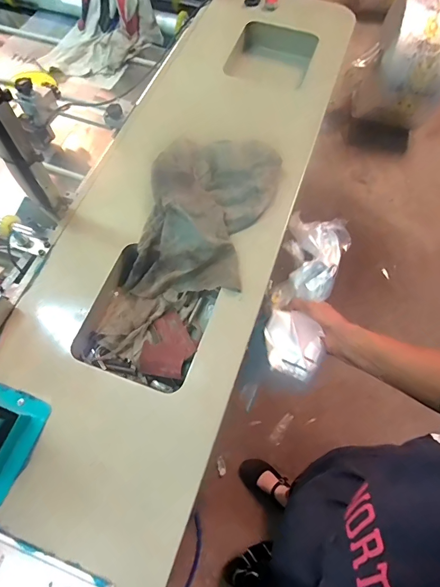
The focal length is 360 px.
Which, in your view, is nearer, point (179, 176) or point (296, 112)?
point (179, 176)

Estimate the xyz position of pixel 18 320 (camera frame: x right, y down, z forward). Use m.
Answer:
(-0.277, 0.037, 0.491)

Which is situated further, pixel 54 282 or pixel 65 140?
pixel 65 140

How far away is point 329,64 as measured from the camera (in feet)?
2.289

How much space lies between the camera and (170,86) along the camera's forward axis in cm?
71.0

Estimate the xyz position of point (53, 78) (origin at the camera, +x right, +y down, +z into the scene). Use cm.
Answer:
(-38.4, -49.7, 82.6)

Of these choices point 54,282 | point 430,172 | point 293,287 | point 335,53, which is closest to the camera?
point 54,282

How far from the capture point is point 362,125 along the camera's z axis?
1.933 metres

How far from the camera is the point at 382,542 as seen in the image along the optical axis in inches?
10.36

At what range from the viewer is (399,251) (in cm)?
160.3

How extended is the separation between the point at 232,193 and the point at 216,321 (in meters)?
0.205

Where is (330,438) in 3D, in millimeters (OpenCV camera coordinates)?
(414, 540, 1335)

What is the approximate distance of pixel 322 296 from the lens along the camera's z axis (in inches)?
22.72

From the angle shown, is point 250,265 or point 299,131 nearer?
point 250,265

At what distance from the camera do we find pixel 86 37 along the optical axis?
87.4cm

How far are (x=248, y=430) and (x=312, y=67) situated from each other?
1171mm

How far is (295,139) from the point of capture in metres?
0.738

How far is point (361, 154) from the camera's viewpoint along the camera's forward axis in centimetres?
195.9

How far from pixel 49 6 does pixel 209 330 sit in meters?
0.987

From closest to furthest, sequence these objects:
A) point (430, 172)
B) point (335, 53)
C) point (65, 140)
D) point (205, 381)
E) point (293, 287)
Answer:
point (205, 381) < point (293, 287) < point (335, 53) < point (65, 140) < point (430, 172)

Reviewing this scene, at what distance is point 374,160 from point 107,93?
151.4 centimetres

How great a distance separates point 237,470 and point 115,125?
3.879ft

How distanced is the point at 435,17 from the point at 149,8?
1.215 meters
